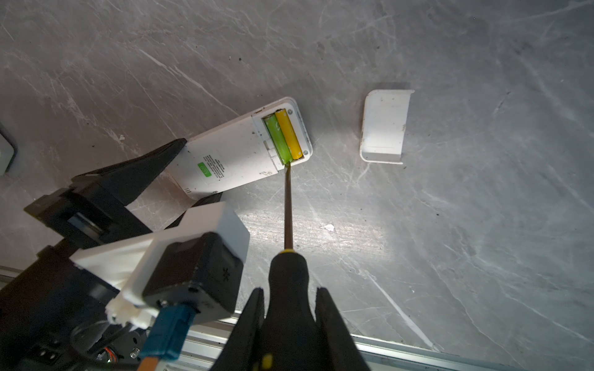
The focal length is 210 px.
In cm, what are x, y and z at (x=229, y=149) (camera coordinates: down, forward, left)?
(-2.6, 19.0, 5.5)

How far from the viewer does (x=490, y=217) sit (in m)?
0.184

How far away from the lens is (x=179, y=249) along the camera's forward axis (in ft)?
0.317

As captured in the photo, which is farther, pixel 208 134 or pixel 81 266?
pixel 208 134

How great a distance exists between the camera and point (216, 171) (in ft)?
0.660

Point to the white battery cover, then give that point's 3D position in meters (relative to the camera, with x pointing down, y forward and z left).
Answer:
(384, 125), at (-0.044, 0.181, -0.082)

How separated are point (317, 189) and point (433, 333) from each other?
19.1cm

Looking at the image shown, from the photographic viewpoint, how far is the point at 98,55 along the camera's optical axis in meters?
0.219

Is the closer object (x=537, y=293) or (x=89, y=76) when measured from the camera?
(x=537, y=293)

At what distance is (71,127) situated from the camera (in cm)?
24.7

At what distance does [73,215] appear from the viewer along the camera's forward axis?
118 millimetres

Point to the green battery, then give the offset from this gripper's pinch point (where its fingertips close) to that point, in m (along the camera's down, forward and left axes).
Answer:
(278, 141), offset (-0.081, 0.086, 0.009)

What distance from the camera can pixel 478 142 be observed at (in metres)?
0.172

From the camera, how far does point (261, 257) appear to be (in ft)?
0.783

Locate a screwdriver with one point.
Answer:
(288,206)

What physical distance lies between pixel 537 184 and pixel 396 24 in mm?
168

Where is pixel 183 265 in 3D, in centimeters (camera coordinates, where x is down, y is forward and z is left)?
(3.4, 8.9, 4.5)

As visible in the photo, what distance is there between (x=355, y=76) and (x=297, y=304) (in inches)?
6.71

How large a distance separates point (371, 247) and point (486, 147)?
12.7 centimetres

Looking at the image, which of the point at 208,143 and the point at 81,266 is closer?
the point at 81,266
